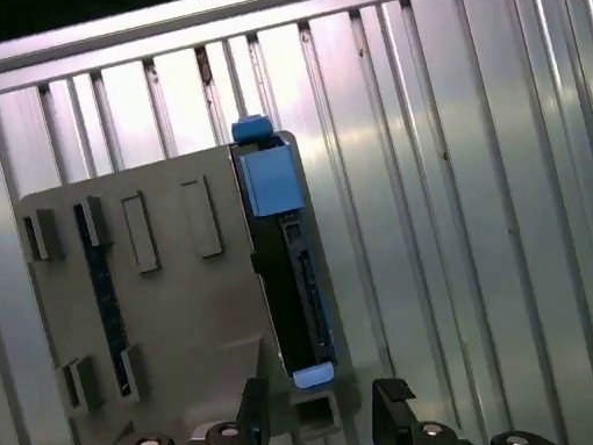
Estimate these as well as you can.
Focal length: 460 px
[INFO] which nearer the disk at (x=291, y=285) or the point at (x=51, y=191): The disk at (x=291, y=285).
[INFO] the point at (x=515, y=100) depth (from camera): 35.6 centimeters.
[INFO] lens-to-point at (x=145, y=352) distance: 33.8 centimeters.
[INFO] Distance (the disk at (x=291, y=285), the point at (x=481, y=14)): 28.7 centimeters.
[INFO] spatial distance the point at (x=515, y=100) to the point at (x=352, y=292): 19.5 centimeters.
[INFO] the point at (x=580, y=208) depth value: 35.8 centimeters.
